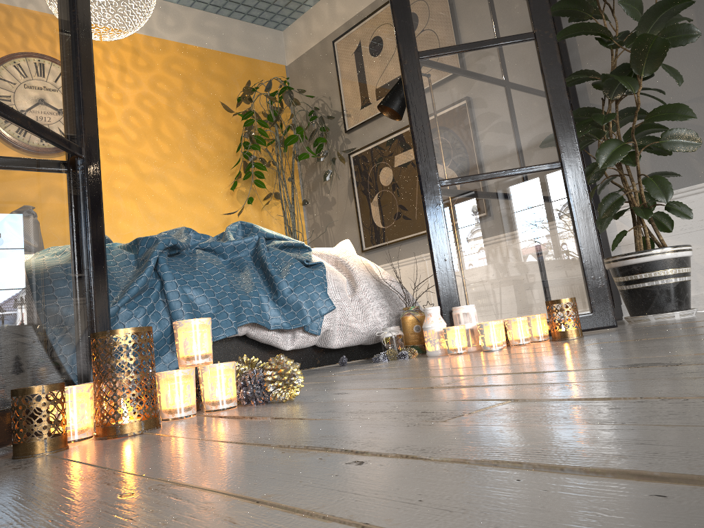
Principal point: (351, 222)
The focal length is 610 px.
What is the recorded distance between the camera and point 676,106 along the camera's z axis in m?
2.36

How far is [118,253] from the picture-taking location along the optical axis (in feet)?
7.09

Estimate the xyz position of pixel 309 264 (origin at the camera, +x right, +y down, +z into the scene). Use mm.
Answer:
(-176, 174, 2527)

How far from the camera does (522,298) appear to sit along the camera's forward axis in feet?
7.65

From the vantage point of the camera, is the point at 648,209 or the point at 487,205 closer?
the point at 487,205

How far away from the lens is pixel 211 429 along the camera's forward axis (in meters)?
1.02

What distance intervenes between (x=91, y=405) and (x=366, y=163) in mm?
3776

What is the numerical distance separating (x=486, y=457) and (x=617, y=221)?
3.02 m

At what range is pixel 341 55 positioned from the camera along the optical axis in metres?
5.00

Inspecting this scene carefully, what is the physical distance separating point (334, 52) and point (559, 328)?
3501 mm

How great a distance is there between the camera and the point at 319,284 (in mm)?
2416

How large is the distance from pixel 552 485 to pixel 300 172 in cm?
510

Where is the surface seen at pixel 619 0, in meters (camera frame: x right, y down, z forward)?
(1.05, -0.87, 2.39)

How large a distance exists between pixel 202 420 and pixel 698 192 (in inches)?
106

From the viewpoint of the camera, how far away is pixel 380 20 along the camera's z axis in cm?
465

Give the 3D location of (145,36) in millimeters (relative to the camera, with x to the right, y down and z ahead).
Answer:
(-1623, -1464, 4778)

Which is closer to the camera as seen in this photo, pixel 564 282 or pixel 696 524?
pixel 696 524

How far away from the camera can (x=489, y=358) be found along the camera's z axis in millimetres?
1734

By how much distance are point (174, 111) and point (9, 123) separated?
3.68 meters

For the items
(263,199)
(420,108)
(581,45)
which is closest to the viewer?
(420,108)

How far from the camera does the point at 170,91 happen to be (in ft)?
15.8

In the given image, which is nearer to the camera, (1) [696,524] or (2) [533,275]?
(1) [696,524]

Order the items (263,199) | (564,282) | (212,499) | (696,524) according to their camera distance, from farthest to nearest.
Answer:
(263,199)
(564,282)
(212,499)
(696,524)
